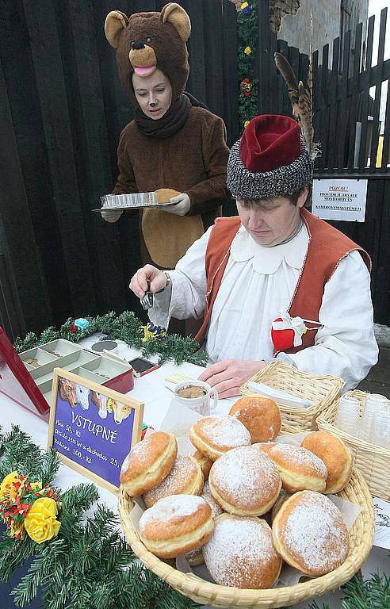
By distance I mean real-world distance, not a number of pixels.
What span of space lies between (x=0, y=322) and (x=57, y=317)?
42cm

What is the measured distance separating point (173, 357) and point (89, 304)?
180cm

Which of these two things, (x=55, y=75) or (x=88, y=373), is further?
(x=55, y=75)

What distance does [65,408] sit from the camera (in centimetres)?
99

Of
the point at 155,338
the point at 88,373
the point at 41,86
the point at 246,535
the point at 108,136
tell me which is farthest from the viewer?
the point at 108,136

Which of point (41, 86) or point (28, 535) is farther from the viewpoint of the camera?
point (41, 86)

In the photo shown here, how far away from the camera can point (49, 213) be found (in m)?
2.72

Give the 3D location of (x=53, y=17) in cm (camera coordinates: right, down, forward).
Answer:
(-86, -175, 251)

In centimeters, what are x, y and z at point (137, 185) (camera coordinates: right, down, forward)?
(-36, -74, 256)

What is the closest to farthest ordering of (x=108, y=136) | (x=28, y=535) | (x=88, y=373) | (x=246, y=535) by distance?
(x=246, y=535) < (x=28, y=535) < (x=88, y=373) < (x=108, y=136)

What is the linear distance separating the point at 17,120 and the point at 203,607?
265cm

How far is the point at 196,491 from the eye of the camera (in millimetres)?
635

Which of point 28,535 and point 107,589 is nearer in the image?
point 107,589

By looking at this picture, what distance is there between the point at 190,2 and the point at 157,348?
2.99 metres

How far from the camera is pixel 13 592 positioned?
692 millimetres

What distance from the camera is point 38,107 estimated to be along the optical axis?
2555mm

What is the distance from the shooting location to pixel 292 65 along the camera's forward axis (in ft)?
12.1

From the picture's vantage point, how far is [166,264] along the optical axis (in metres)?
2.58

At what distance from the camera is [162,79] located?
2.14 metres

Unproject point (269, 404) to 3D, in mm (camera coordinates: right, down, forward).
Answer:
(146, 194, 802)

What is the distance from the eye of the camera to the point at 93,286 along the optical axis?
311 cm

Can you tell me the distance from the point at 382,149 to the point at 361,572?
3465 millimetres

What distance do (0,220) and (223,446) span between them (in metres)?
2.33
